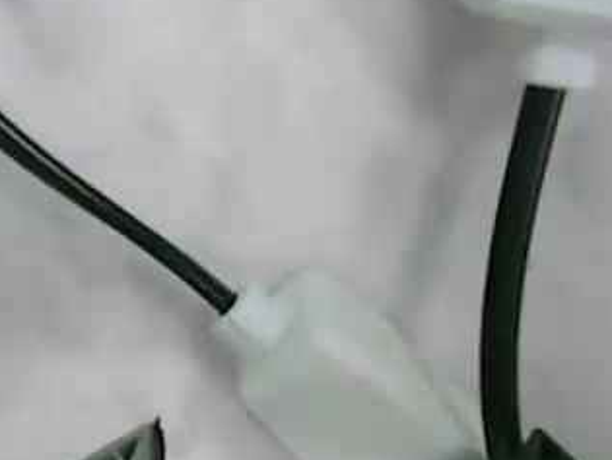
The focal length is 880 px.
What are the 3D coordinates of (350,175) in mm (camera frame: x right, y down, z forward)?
(7, -9, 143)

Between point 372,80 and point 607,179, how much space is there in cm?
4.2

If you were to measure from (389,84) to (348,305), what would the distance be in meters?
0.037

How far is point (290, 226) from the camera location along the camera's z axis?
146mm

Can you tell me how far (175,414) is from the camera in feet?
0.515

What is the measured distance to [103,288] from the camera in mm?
147

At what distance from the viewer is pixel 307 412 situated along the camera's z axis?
6.01 inches

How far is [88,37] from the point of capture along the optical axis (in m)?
0.132

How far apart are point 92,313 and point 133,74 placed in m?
0.042

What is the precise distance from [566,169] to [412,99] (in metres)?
0.028

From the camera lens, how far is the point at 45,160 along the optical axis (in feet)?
0.444

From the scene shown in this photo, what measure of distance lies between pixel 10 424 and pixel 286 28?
86 mm

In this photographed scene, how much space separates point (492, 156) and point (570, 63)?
0.021m

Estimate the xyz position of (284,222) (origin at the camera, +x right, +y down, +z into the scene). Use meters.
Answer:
(-0.004, -0.001, 0.145)

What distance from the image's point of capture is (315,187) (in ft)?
0.471

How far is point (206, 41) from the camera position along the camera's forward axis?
0.134m

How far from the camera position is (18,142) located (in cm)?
13.4

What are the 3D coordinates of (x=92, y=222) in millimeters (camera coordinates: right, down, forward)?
(-35, -1, 142)
